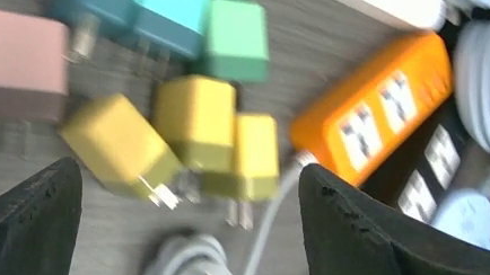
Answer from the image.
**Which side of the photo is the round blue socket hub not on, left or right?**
left

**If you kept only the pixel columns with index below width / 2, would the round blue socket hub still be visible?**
no

